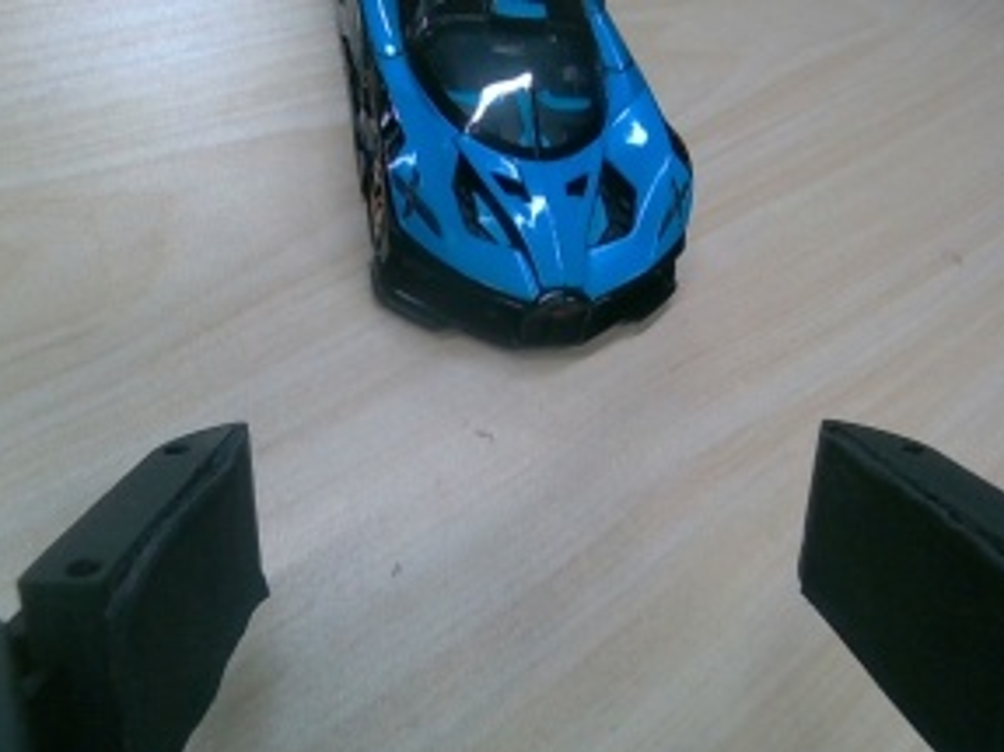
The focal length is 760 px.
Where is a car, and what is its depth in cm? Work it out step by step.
Pixel: (522, 162)
Edge pixels: (358, 173), (690, 173)
Span in the image = 690 − 358 = 332 px
True span ≈ 7.0 cm
Depth = focal length × true span ÷ span in the image = 760 × 7.0 ÷ 332 = 16.0 cm
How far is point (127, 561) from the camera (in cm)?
6.7
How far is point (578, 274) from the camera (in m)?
0.147
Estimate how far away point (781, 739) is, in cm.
12.9
